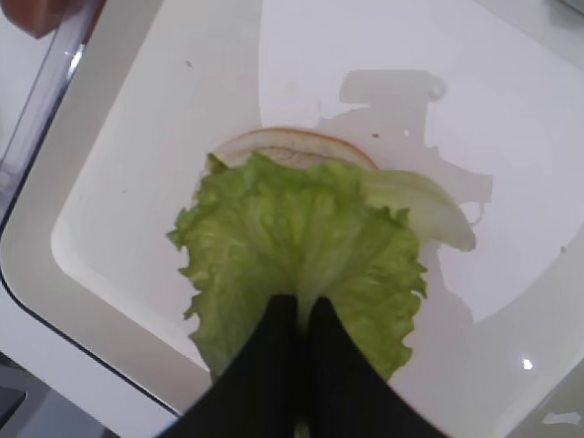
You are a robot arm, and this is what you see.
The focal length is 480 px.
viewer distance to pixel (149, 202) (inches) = 9
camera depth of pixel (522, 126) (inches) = 7
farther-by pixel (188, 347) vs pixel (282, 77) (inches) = 2
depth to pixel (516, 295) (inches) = 8
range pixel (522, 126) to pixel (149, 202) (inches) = 7
